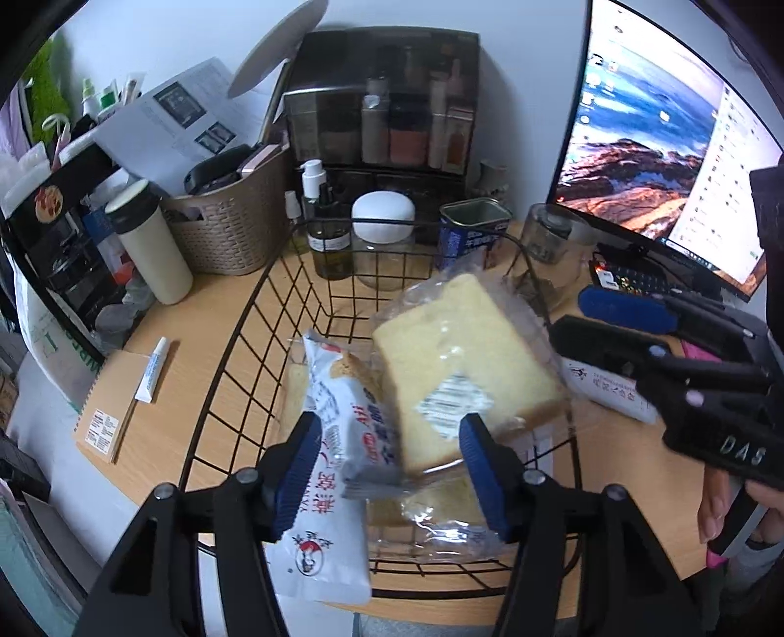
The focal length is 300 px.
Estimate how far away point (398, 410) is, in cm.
16.2
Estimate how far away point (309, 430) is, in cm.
10.4
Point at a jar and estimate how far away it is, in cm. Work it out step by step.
Position in the image: (382, 248)
Opposite edges: (353, 240), (414, 240)
Size in pixels = 414 - 353 = 61 px
Physical size ~ 7.0 cm
Distance from the camera = focal length * physical size / size in pixels = 300 * 7.0 / 61 = 34.4 cm
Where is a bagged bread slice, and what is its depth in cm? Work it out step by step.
Position in the image: (453, 352)
Opposite edges: (387, 402), (523, 338)
Size in pixels = sqrt((523 - 387)**2 + (402 - 338)**2) = 150 px
Physical size ~ 8.3 cm
Distance from the camera = focal length * physical size / size in pixels = 300 * 8.3 / 150 = 16.6 cm
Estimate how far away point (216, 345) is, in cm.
31.9
